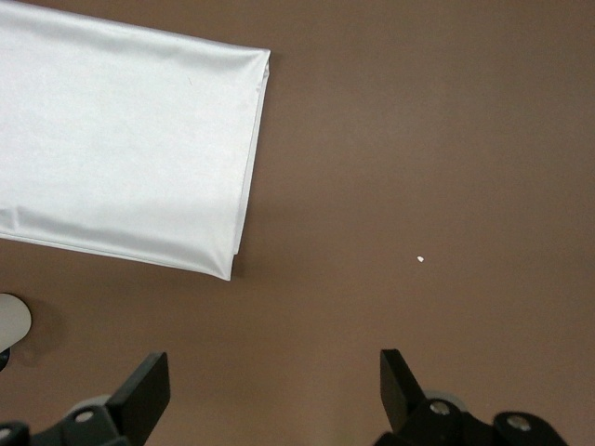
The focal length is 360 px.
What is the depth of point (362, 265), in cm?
57.8
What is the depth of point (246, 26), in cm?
52.1
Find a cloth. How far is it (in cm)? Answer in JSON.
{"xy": [121, 138], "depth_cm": 54.3}
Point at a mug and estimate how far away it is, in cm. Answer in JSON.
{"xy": [11, 321], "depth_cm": 55.0}
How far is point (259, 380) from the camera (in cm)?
60.9
